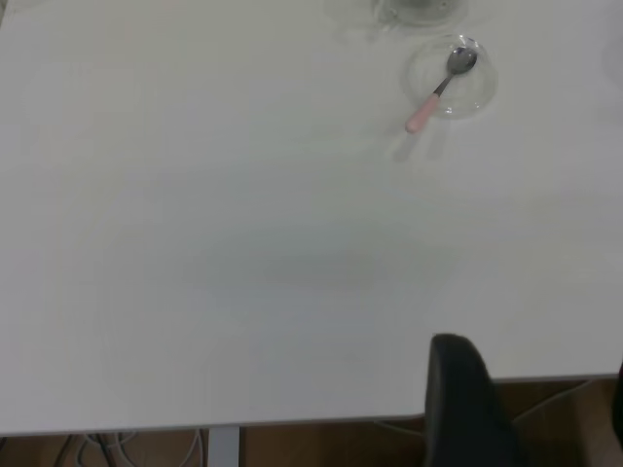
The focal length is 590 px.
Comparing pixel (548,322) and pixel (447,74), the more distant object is pixel (447,74).
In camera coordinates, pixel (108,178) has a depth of 0.543 metres.
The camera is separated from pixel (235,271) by 0.502 metres.
